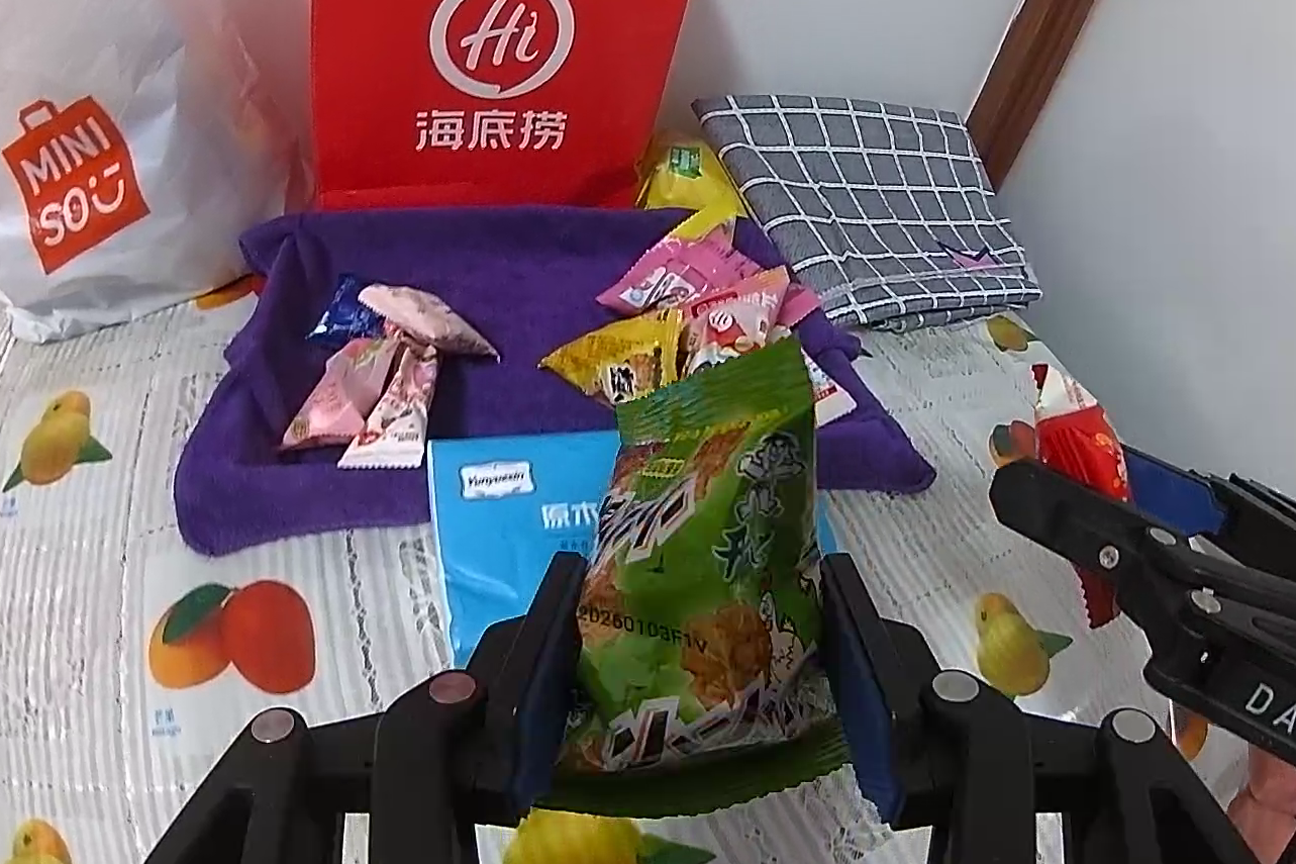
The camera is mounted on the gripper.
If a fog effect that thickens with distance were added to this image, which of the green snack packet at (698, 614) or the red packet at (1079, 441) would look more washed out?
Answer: the red packet
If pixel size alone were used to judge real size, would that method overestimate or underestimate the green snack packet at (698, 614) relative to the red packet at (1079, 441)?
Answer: overestimate
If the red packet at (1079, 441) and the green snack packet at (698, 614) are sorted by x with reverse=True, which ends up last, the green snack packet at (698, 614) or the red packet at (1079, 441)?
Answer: the green snack packet
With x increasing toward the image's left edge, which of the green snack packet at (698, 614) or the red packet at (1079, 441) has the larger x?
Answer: the green snack packet
